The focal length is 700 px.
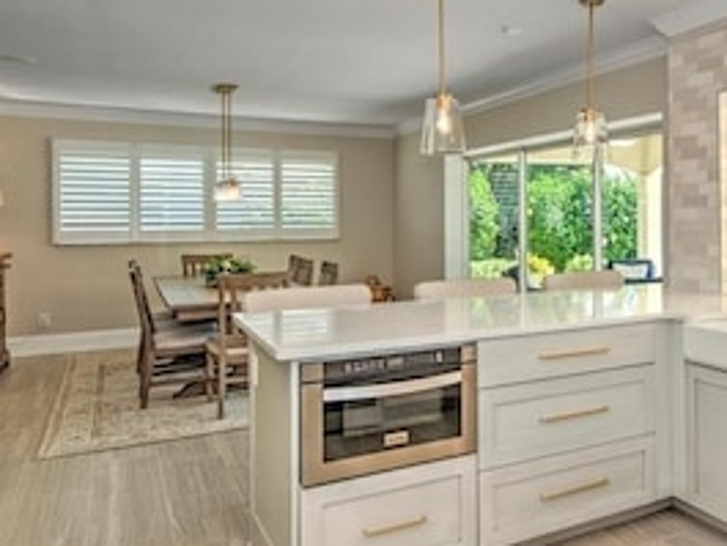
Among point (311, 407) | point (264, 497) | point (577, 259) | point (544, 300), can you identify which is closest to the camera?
point (311, 407)

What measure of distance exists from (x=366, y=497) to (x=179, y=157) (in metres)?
6.79

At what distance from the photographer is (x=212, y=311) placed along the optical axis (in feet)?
18.6

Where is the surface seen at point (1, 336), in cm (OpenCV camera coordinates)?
(-296, 48, 745)

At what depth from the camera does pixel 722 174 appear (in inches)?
138

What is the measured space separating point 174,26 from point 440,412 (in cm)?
326

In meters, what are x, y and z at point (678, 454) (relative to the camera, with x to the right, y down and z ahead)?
(1.39, 0.81, 2.94)

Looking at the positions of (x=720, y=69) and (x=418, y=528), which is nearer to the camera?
(x=418, y=528)

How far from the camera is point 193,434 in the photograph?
494 centimetres

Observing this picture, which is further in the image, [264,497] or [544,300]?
[544,300]

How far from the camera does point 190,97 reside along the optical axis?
7.51m

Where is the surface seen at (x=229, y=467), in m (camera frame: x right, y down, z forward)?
(-0.63, 1.02, 4.28)

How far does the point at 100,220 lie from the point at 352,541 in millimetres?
6694

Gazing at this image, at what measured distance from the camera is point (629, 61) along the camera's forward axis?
4.56m

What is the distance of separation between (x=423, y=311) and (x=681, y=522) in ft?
4.82

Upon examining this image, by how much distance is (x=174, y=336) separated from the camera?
5.90m

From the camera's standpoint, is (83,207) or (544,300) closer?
(544,300)

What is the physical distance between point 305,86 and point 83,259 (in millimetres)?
3350

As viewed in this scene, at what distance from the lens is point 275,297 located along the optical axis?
348cm

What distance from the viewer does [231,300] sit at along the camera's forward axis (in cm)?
531

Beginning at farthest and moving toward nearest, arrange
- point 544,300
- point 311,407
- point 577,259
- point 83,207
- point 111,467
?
1. point 83,207
2. point 577,259
3. point 111,467
4. point 544,300
5. point 311,407

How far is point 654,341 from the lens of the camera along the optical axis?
2.93 meters

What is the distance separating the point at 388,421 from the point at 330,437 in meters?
0.20
